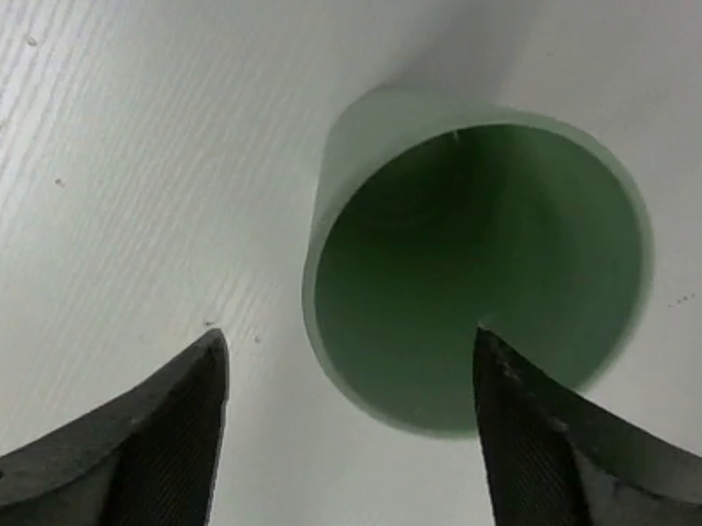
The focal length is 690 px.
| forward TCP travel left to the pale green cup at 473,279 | 6.5 centimetres |
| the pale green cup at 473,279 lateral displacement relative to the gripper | 4.4 centimetres to the right |
